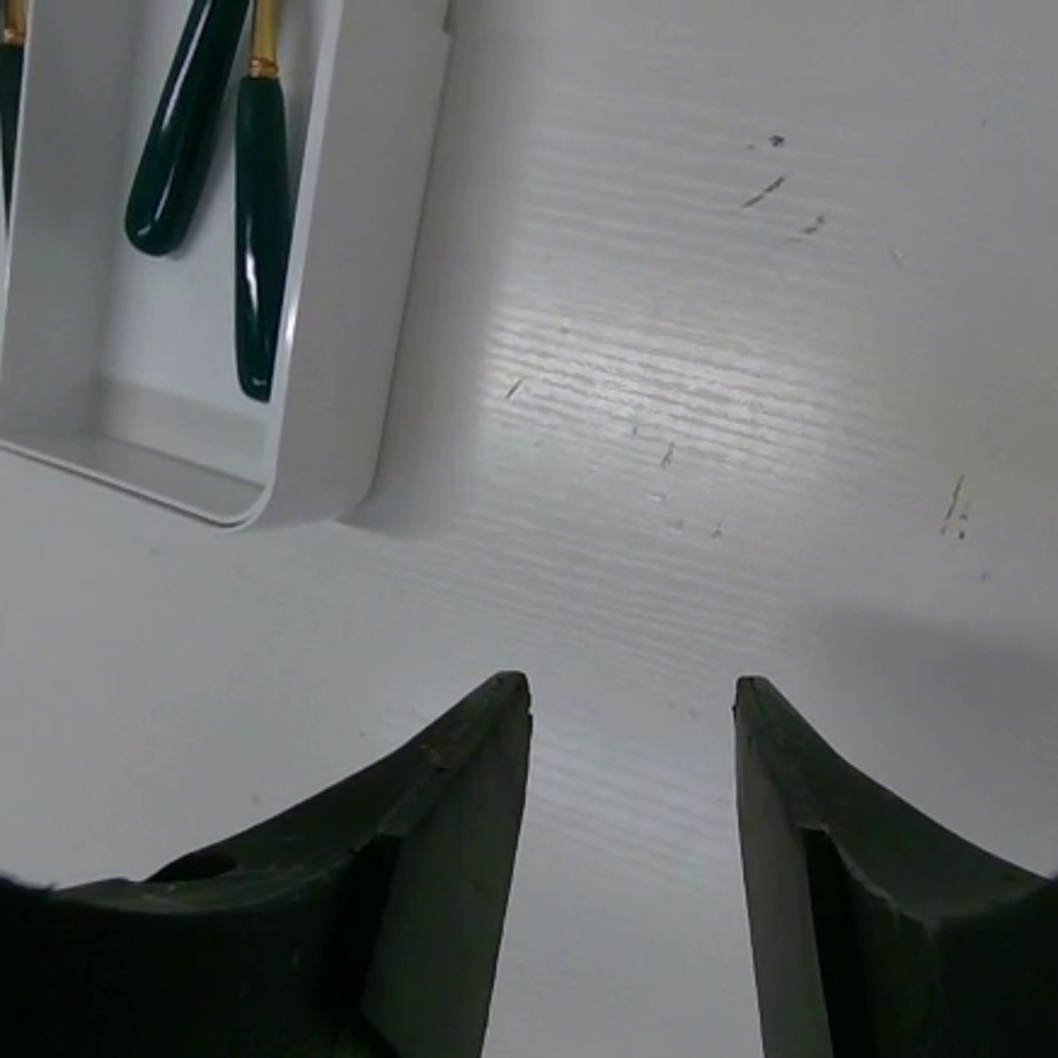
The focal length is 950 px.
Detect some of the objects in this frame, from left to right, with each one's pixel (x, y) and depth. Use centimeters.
dark green handled utensil: [165, 194], 26.6 cm
dark green handled utensil: [265, 209], 25.6 cm

